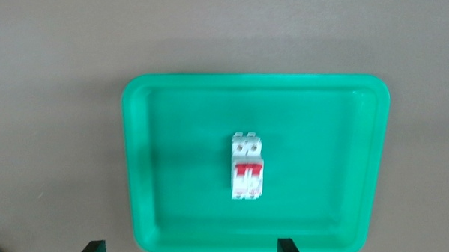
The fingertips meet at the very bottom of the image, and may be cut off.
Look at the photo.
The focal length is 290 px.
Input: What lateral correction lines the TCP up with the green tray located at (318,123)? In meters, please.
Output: right by 0.157 meters
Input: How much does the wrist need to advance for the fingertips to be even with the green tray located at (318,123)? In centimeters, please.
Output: 23.2 centimeters
